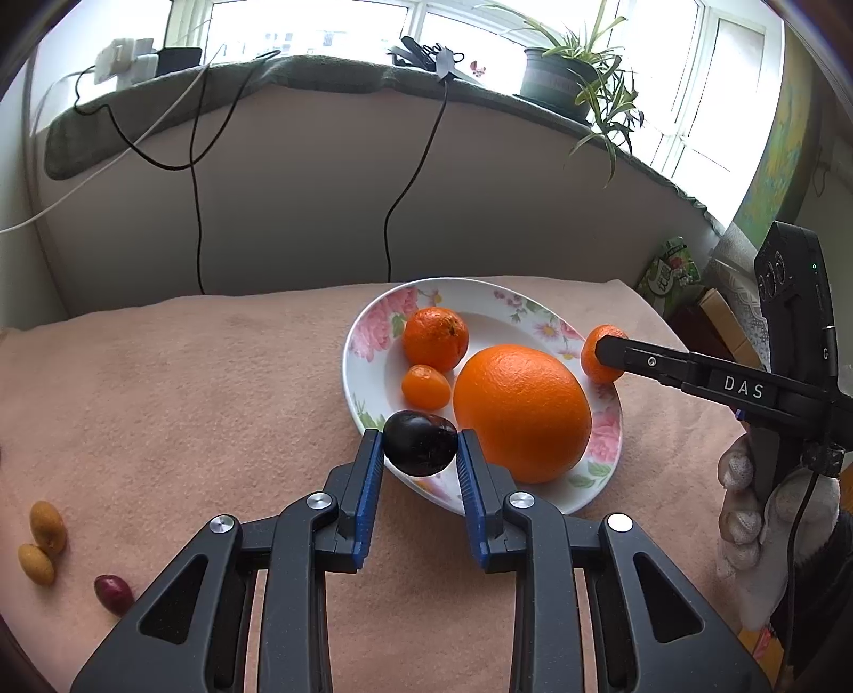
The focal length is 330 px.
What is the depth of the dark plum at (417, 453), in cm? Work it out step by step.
True size ~ 2.3 cm
Edges: (413, 477), (425, 413)
Apparent size = sqrt((425 - 413)**2 + (477 - 413)**2) = 65 px
Depth = focal length * true size / apparent size = 330 * 2.3 / 65 = 11.7 cm
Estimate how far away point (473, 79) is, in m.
0.474
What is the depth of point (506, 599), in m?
0.123
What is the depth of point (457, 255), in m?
0.457
